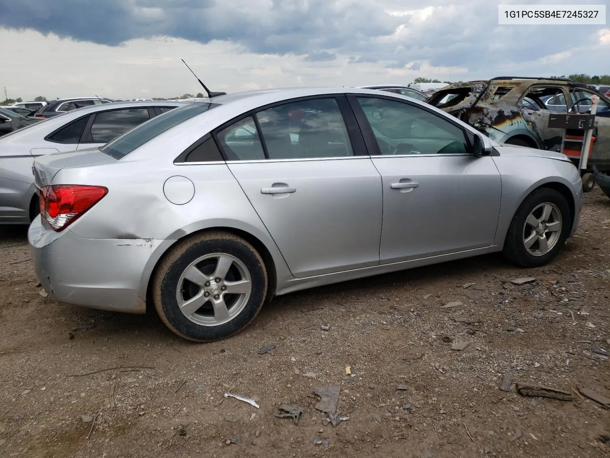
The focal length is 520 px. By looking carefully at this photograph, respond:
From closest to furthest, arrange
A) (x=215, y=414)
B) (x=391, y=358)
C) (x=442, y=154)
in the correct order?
(x=215, y=414) → (x=391, y=358) → (x=442, y=154)

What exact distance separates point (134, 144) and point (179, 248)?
790 mm

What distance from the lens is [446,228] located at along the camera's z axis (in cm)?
402

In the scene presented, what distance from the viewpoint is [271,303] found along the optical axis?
158 inches

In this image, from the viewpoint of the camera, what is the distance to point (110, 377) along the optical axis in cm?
300

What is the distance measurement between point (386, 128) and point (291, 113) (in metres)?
0.78

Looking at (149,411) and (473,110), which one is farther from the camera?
(473,110)

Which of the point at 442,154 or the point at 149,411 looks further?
the point at 442,154

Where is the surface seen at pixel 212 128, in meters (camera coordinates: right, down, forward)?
(-0.59, -0.64, 3.31)

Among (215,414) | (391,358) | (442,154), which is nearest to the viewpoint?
(215,414)

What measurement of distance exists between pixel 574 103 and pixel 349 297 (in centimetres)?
626

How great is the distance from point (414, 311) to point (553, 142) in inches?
218

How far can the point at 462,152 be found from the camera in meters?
4.14

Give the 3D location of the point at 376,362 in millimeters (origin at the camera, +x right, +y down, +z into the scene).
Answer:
(427, 796, 3072)

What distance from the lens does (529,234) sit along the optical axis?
452 centimetres

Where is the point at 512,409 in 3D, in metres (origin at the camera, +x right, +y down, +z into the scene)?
(1.04, 0.91, 2.60)

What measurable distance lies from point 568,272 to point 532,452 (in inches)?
104

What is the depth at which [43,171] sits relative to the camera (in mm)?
3223

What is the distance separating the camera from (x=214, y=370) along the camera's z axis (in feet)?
9.95

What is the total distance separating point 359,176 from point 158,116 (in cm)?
160

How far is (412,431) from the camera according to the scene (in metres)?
2.46

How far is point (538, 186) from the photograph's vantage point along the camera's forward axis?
14.4ft

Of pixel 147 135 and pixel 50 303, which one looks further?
pixel 50 303
